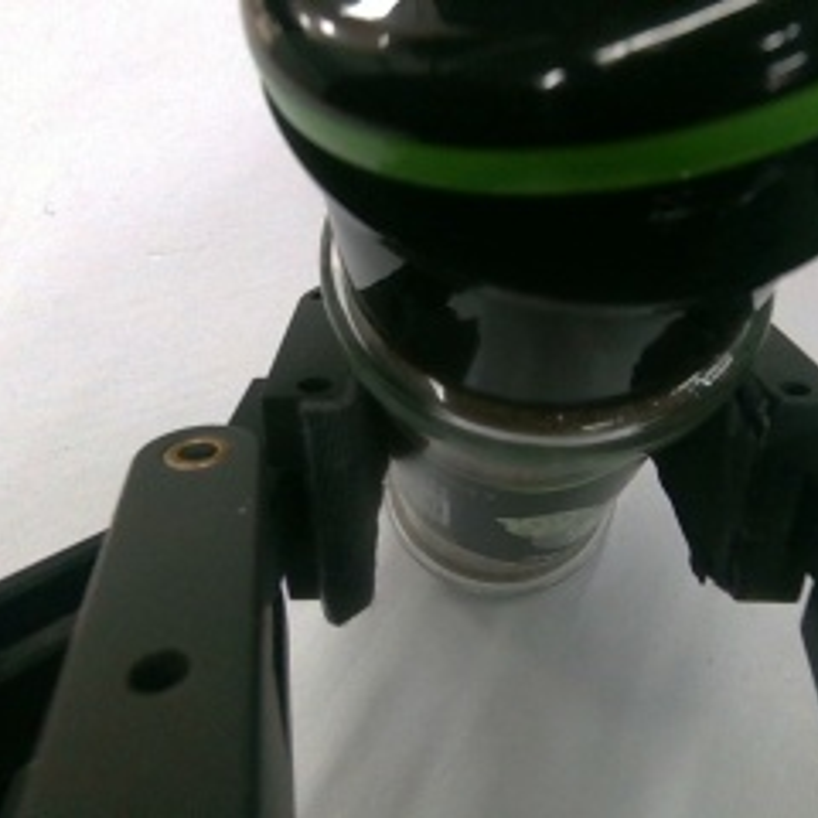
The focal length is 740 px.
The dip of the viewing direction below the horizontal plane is 66 deg.
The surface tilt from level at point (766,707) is 0 deg.
